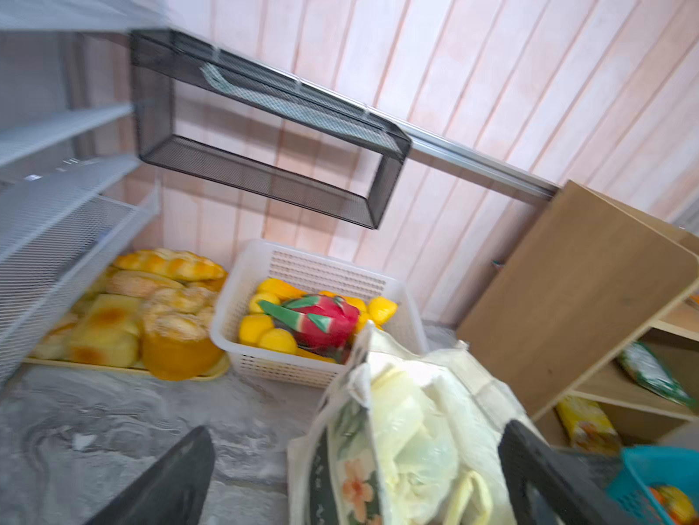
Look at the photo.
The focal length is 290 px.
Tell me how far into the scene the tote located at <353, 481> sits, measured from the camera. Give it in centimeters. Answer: 23.4 cm
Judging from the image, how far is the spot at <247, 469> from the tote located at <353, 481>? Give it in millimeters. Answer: 218 mm
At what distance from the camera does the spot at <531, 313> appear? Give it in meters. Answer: 0.539 m
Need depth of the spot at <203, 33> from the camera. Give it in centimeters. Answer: 43.4 cm
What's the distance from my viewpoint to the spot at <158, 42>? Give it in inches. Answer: 12.6 in
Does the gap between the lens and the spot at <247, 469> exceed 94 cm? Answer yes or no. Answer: No
